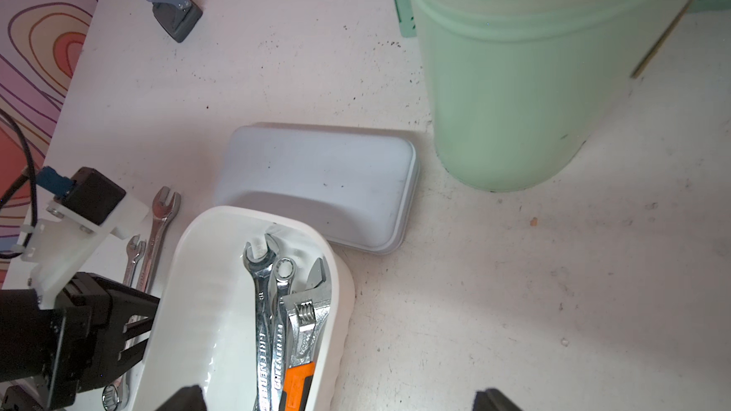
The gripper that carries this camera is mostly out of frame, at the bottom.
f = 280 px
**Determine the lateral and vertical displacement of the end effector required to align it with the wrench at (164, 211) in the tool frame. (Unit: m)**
0.238 m left, 0.037 m down.

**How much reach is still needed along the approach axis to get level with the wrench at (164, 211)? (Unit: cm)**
Approximately 27.6 cm.

